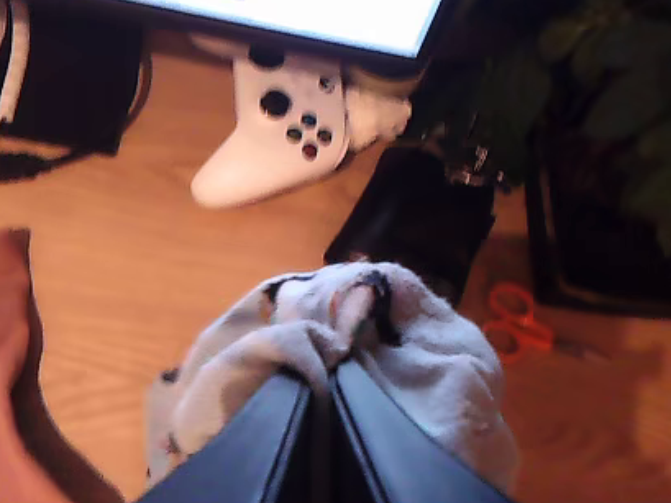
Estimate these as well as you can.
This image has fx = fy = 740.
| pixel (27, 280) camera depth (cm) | 45.6 |
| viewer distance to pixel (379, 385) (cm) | 12.5 |
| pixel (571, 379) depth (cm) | 50.4 |
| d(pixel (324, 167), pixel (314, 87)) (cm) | 5.5 |
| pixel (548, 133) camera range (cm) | 48.9 |
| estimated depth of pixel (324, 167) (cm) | 48.8 |
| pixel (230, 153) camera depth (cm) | 47.3 |
